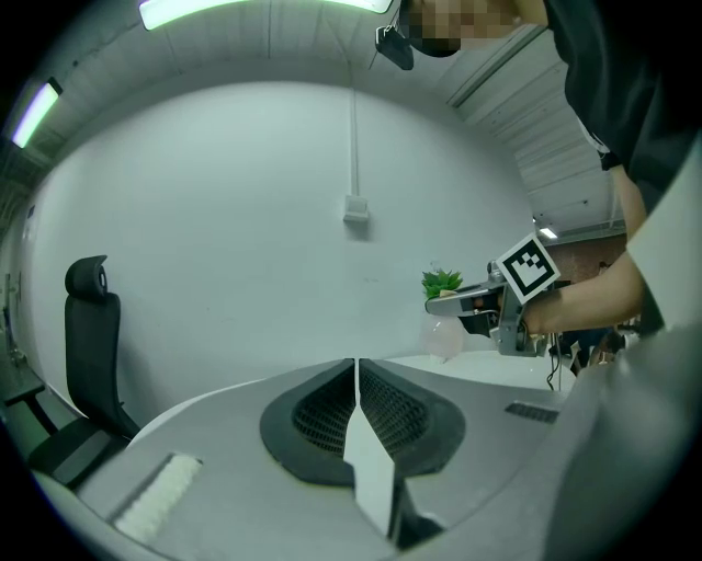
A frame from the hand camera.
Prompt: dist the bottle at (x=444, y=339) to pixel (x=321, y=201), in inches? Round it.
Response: About 23 inches

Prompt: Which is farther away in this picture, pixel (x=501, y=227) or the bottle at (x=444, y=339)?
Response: Pixel (x=501, y=227)

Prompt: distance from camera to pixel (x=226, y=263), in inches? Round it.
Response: About 19 inches

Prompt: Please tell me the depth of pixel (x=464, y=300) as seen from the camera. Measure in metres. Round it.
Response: About 0.21 metres

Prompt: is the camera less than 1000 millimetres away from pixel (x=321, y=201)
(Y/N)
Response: Y

